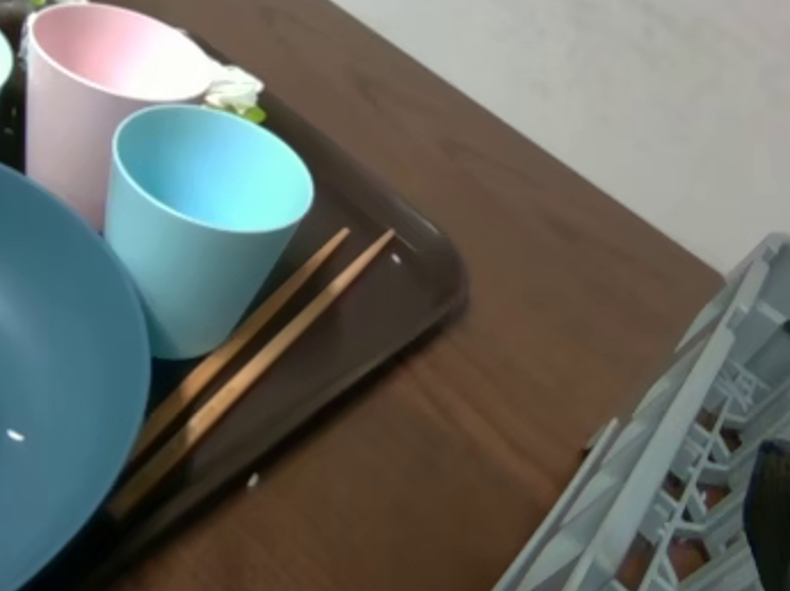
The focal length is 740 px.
### Test: the light-blue cup located at (211, 190) width greater than 10 centimetres?
1. Yes 2. No
2.

### Camera distance of the light-blue cup located at (211, 190)?
1. 31 centimetres 2. 86 centimetres 3. 19 centimetres 4. 52 centimetres
1.

